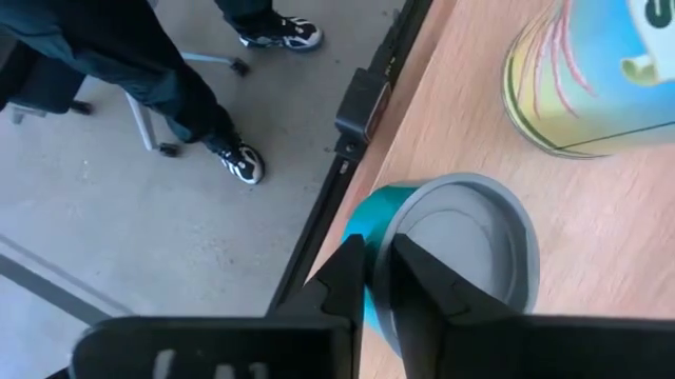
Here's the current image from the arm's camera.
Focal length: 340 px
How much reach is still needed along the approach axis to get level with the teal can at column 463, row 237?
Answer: about 12 mm
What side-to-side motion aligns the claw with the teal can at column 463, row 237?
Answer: 33 mm right
